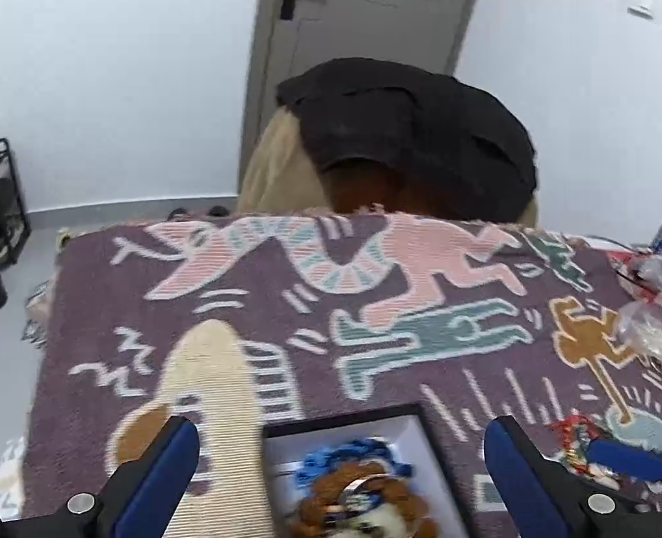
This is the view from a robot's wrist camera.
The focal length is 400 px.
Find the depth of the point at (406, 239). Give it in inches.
It's roughly 18.2 in from the lens.
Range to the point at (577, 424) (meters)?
Around 0.309 m.
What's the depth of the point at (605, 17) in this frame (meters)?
Looks like 0.827 m.
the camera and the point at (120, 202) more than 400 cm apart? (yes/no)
No
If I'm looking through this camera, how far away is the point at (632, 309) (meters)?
It's 0.425 m away.
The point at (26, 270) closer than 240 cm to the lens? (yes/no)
Yes
